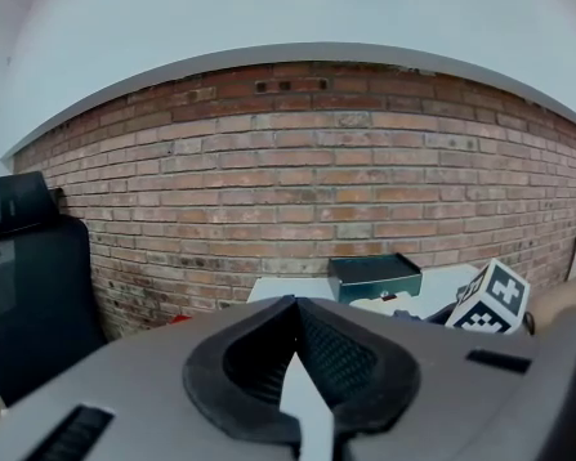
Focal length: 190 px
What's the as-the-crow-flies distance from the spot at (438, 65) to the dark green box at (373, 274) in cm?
66.3cm
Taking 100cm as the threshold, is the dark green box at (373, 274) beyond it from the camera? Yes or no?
no
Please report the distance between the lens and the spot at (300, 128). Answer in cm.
53.8cm
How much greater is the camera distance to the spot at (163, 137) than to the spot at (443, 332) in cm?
52.4cm
